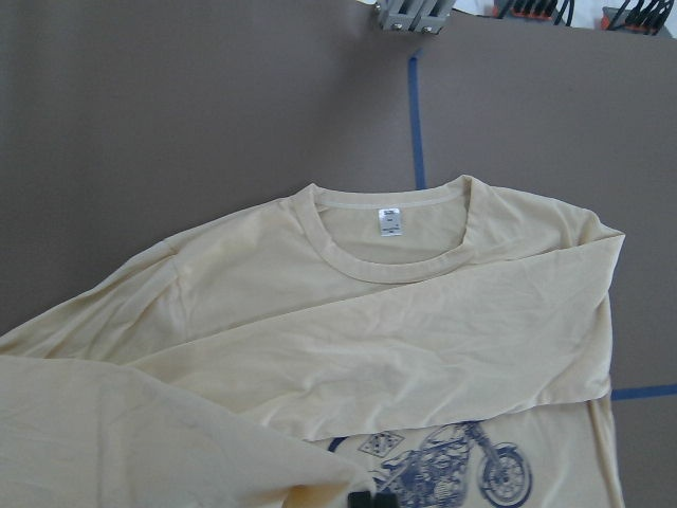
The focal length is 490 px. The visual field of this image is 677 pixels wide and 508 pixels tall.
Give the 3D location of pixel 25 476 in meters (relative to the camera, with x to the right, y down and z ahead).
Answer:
(-0.217, 0.152, 0.338)

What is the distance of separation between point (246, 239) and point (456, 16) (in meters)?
0.332

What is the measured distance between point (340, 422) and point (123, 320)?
19.4cm

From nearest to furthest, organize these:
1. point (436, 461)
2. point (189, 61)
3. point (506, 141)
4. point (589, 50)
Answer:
1. point (436, 461)
2. point (189, 61)
3. point (506, 141)
4. point (589, 50)

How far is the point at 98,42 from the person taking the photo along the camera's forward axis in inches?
17.11

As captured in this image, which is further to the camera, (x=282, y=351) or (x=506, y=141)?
(x=506, y=141)

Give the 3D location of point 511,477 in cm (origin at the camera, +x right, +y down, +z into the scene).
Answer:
(15.2, 19.4, 43.3)

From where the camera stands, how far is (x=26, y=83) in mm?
414

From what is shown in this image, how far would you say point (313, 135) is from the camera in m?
0.461

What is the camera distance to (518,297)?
472 millimetres

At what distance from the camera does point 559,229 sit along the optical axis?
49.9 centimetres

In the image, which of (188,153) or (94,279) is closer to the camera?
(94,279)

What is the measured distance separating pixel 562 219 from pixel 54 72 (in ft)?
1.618

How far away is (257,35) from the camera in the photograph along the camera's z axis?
0.470 m

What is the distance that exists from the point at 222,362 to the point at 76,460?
12.0 cm

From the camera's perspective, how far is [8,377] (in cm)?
35.1

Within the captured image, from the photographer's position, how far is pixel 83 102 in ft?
1.379

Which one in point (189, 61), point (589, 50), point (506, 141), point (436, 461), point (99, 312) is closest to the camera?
point (99, 312)

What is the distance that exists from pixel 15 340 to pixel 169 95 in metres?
0.237

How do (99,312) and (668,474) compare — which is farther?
(668,474)

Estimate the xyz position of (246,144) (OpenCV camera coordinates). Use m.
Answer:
(-0.083, -0.102, 0.445)

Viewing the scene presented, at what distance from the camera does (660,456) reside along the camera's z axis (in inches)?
18.48

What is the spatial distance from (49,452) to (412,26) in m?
0.486
